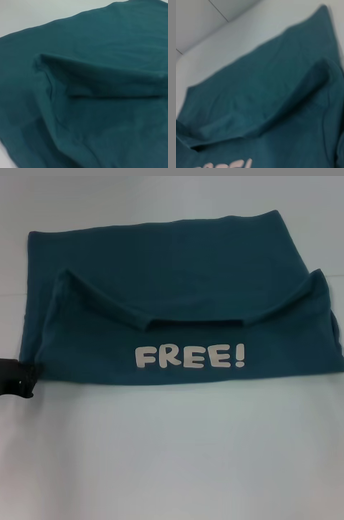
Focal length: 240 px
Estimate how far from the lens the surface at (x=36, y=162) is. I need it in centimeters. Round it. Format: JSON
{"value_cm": 25}
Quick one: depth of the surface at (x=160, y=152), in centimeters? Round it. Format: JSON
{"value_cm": 27}
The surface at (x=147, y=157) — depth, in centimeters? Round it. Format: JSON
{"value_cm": 26}
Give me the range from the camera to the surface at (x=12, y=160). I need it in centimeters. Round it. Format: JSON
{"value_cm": 25}
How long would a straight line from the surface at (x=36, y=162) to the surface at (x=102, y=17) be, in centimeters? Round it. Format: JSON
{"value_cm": 40}
